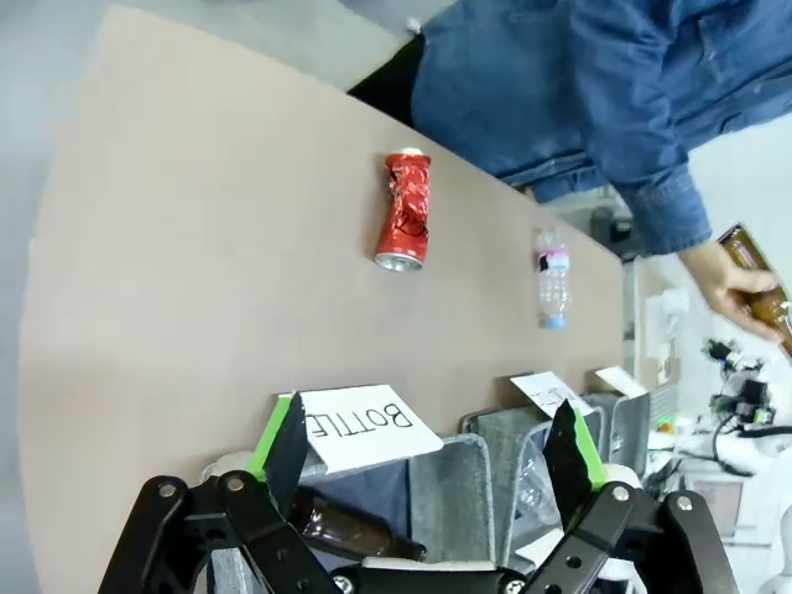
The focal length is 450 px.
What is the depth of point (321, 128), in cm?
44.4
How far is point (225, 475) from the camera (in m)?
0.101
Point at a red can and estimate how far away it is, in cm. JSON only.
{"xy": [402, 246], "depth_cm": 45.6}
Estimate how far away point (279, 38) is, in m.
1.415
